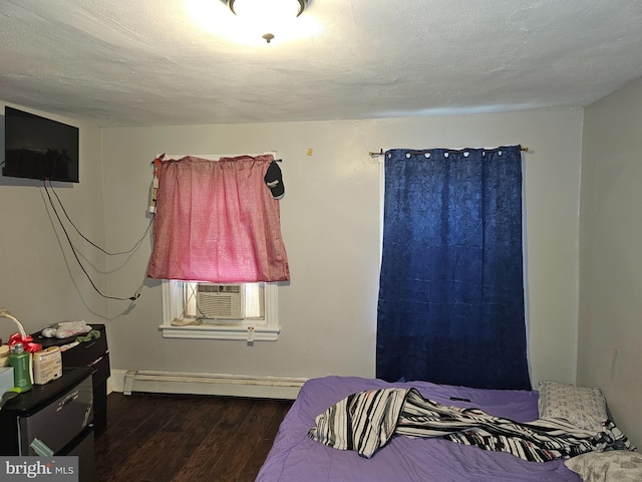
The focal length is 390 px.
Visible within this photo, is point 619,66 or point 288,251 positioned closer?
point 619,66

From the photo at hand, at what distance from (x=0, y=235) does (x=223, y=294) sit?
1569 millimetres

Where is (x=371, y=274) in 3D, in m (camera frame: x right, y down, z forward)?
(0.42, 0.28, 3.21)

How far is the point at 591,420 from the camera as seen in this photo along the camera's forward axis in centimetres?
222

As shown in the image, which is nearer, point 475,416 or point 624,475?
point 624,475

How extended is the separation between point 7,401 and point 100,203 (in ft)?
6.27

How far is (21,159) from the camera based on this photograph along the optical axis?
235 centimetres

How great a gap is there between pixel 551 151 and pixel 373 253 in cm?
152

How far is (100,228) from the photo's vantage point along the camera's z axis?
3.42 metres

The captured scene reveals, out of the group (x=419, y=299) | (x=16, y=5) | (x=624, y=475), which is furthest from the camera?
(x=419, y=299)

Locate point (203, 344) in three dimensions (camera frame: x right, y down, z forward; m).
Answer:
(-1.04, 0.92, 3.44)

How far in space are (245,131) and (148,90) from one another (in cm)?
101

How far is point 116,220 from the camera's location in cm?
346

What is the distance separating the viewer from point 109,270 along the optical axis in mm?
3484

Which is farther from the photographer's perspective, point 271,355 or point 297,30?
point 271,355

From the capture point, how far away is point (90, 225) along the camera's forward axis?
329 cm

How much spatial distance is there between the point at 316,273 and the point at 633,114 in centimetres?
233

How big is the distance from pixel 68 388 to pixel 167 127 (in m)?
2.15

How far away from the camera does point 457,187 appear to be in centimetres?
295

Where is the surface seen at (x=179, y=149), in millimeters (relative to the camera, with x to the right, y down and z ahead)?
(-1214, -785, 3334)

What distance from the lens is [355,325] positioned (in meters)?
3.27

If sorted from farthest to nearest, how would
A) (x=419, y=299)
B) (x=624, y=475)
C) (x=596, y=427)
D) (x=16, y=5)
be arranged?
(x=419, y=299) > (x=596, y=427) > (x=624, y=475) > (x=16, y=5)

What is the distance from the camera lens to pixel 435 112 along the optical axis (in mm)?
2936
